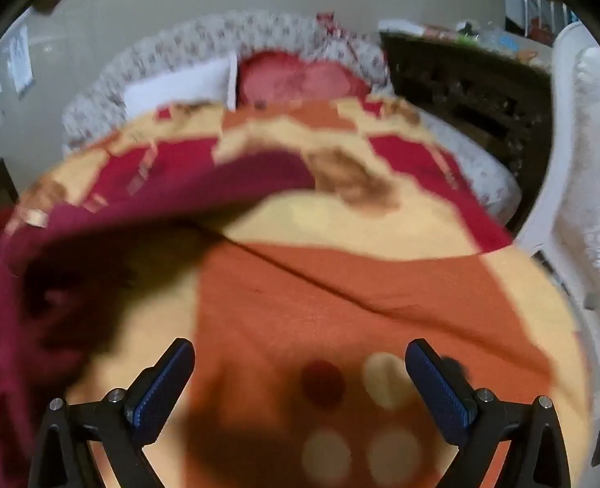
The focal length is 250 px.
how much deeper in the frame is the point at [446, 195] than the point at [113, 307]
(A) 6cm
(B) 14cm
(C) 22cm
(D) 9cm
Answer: D
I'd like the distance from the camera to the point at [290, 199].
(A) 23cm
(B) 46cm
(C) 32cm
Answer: A
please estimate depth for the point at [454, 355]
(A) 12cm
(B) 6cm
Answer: A
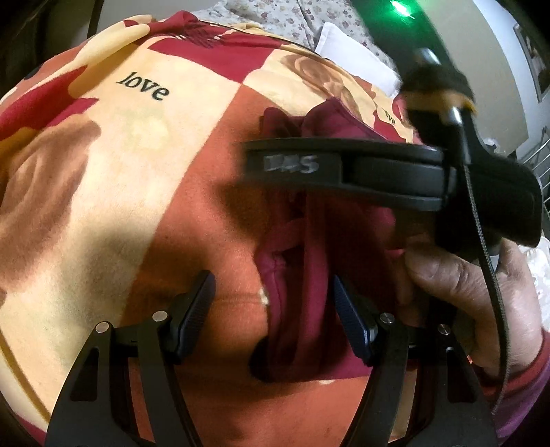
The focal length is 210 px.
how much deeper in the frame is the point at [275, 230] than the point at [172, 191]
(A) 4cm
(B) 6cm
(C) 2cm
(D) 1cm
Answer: C
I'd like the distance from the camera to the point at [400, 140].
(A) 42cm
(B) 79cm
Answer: A
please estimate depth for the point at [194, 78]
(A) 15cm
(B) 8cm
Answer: A
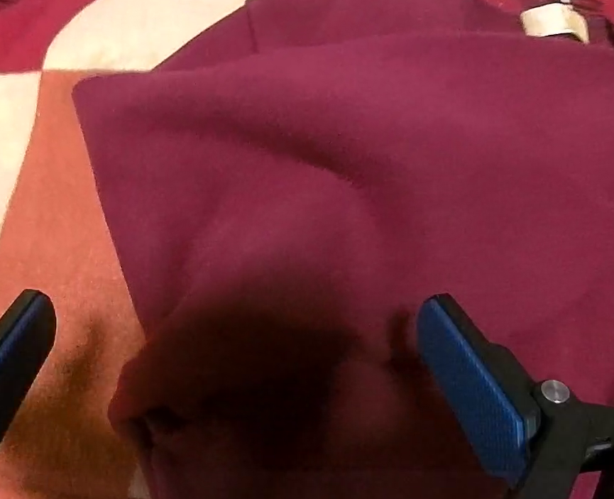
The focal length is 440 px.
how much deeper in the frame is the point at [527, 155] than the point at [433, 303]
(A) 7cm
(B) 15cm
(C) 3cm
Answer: C
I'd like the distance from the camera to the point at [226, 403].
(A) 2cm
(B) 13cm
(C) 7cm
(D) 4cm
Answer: B
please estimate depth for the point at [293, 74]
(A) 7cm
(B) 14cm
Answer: B
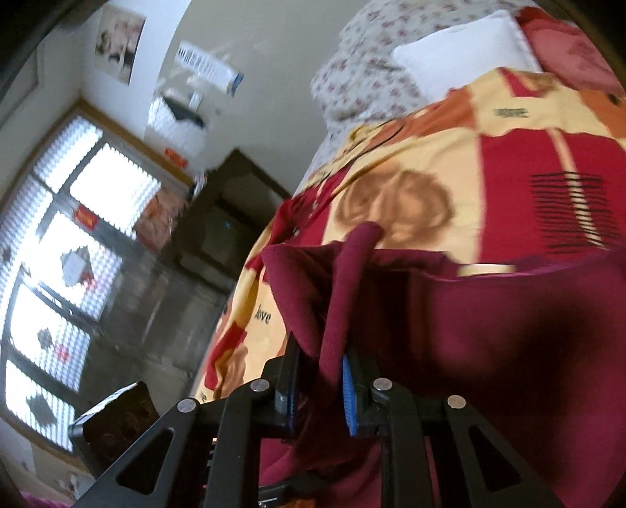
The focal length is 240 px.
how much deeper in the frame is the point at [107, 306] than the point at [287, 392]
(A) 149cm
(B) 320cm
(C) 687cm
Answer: A
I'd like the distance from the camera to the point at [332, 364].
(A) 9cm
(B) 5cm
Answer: A
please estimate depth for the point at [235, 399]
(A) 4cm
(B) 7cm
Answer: B
